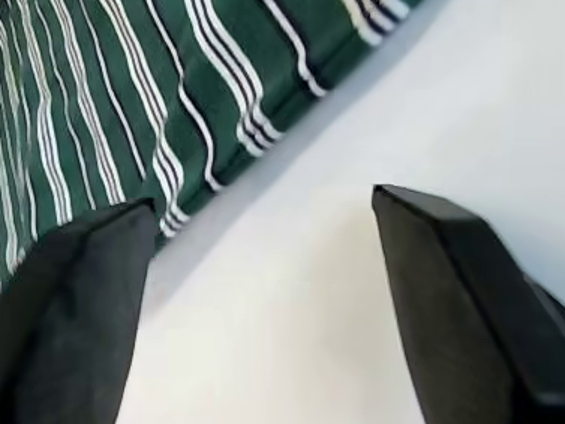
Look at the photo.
### Tell me the distance from the camera to pixel (122, 35). Use inches. Write numbers in words.
Seven inches

### Depth to pixel (179, 249), please. Use inches. Write numbers in words.
Six inches

### Compute the depth of pixel (233, 23) in camera coordinates. Use inches. Write numbers in words.
Five inches

